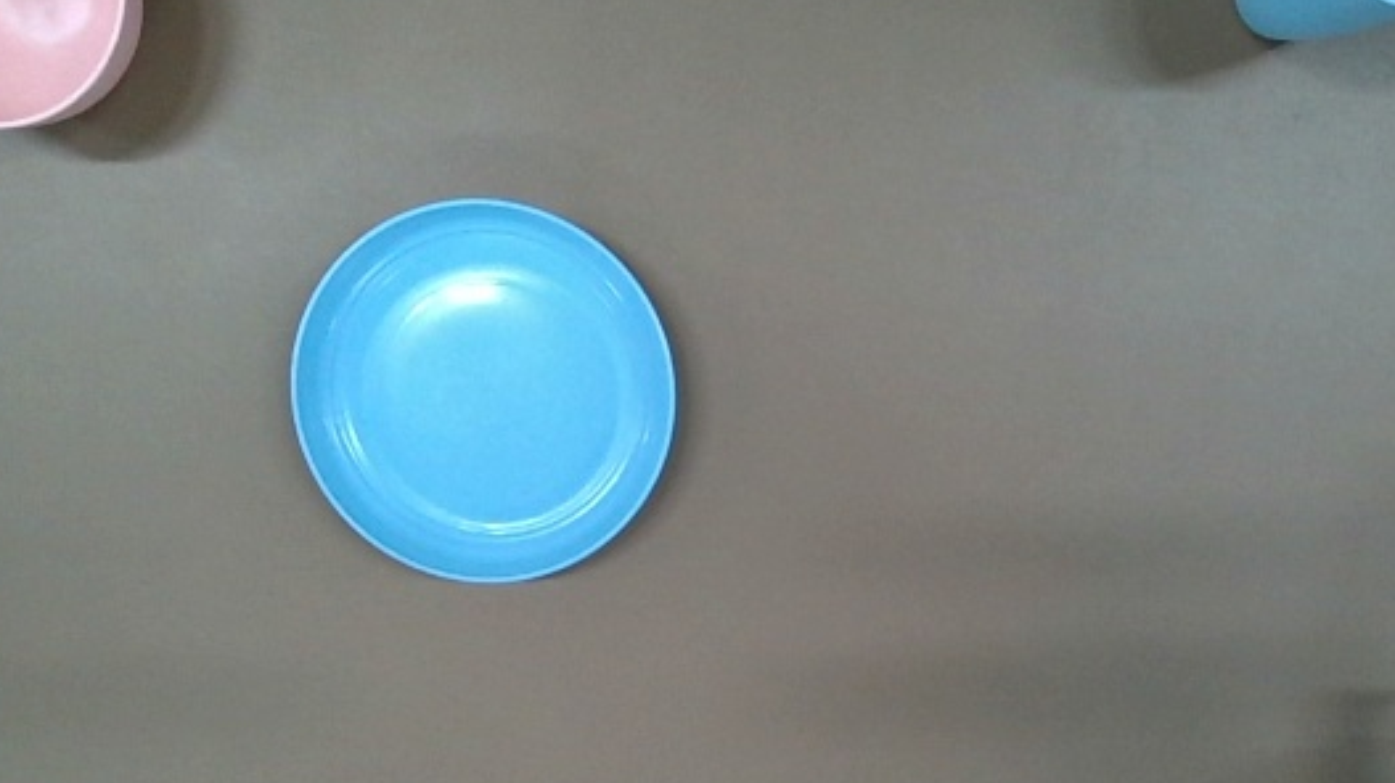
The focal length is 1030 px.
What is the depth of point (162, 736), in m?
0.59
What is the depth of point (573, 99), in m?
0.52
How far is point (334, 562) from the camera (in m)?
0.57
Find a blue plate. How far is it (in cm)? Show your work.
Pixel: (483, 369)
Edge pixels: (292, 390), (673, 390)
Size in pixels = 673 − 292 = 381 px
Physical size ≈ 19.9 cm
Distance from the camera = focal length × physical size / size in pixels = 1030 × 19.9 / 381 = 53.8 cm
